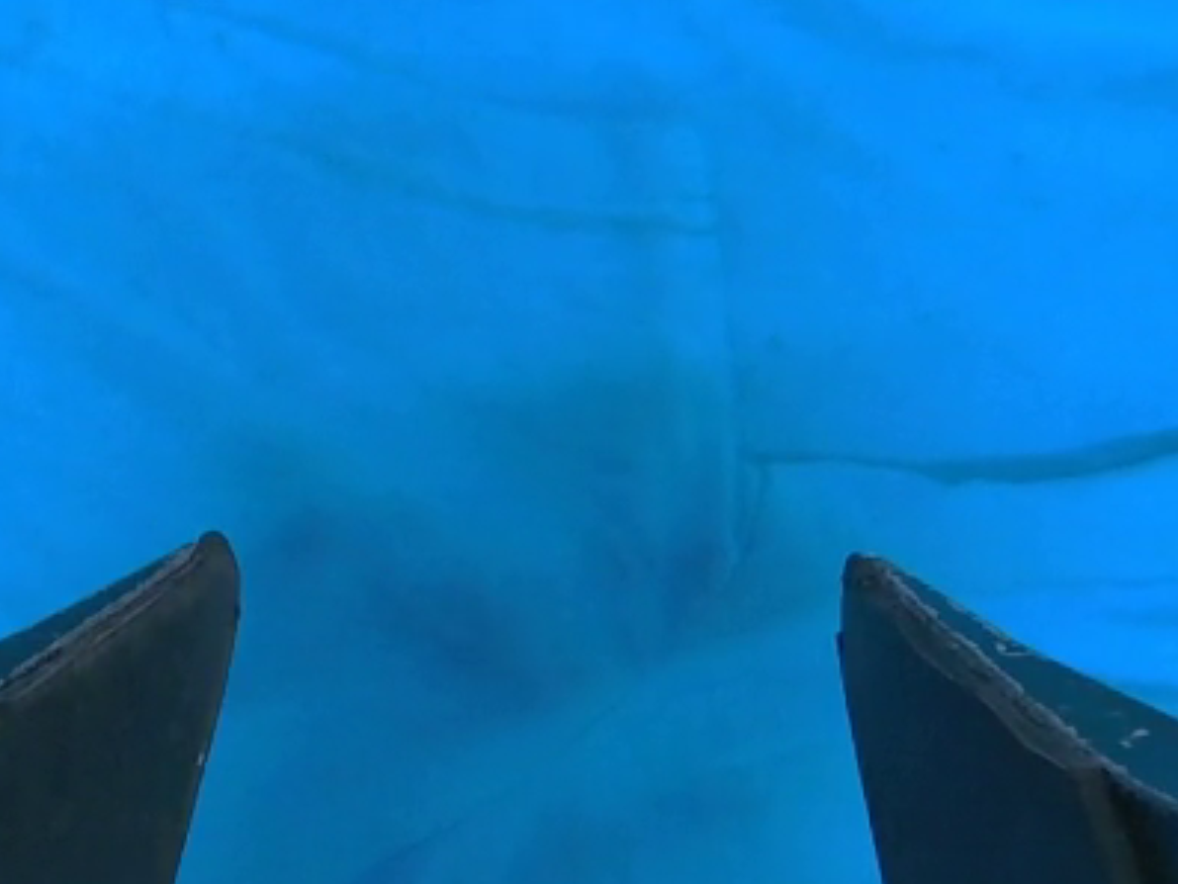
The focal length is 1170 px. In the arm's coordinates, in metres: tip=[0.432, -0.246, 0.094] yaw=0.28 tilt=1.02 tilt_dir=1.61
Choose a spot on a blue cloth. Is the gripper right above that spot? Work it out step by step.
Blue cloth: at (568, 179)
Where the gripper would land: (415, 567)
Error right in the picture ≈ 0.028 m
Error up in the picture ≈ 0.075 m
Picture right, in the arm's axes = (cos(yaw), sin(yaw)) = (cos(0.28), sin(0.28)) = (0.961, 0.276)
Picture up, in the arm's axes = (-sin(yaw), cos(yaw)) = (-0.276, 0.961)
Move = error right · picture right + error up · picture up = 0.028 · (0.961, 0.276) + 0.075 · (-0.276, 0.961) = (0.006, 0.080) m
Goal = tip + move = (0.432, -0.246) + (0.006, 0.080) = (0.438, -0.166) m
Distance to move = √(0.006² + 0.080²) = 0.080 m
Lined up (within 0.02 m)? 0.080 ≥ 0.02, so no
